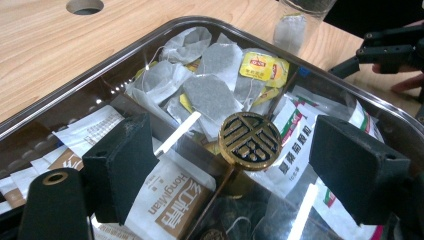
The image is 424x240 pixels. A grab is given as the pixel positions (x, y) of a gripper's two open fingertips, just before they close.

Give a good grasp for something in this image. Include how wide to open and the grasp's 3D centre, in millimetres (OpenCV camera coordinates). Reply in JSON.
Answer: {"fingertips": [[203, 138], [286, 172]], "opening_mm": 54, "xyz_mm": [19, 21, 133]}

